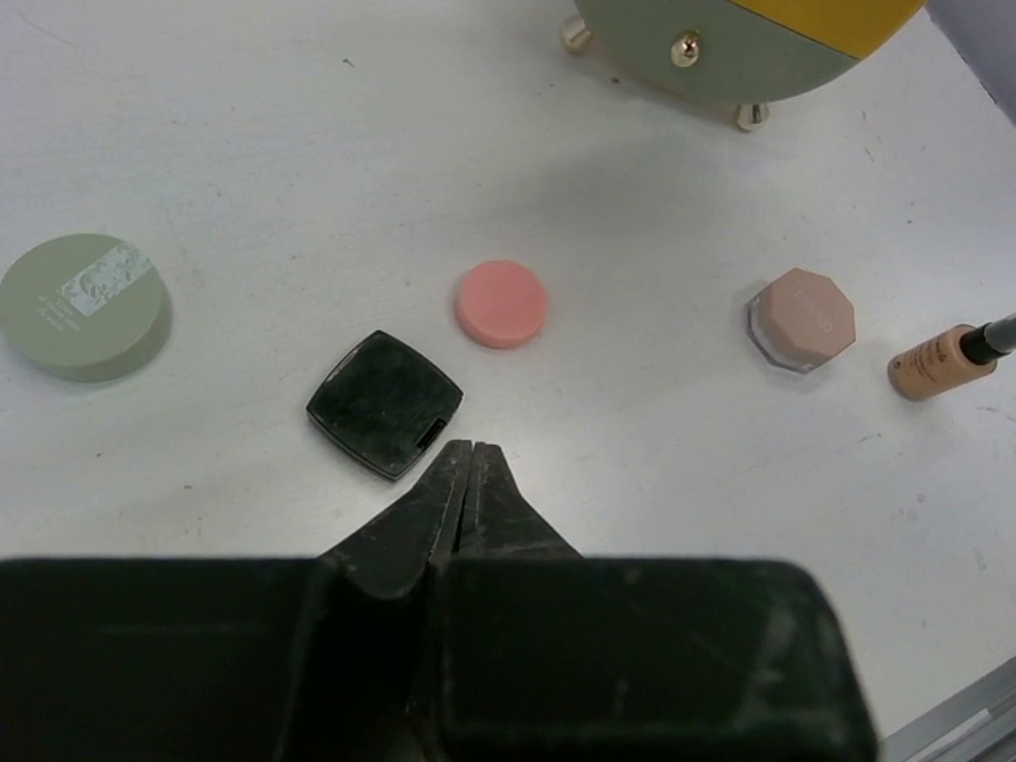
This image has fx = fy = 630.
> distance from camera to the pink round compact at (502, 300)? Tell me briefly.
Roughly 15.0 inches from the viewpoint.
> 1 inch wide hole, the pink round compact at (502, 300) pass or not
No
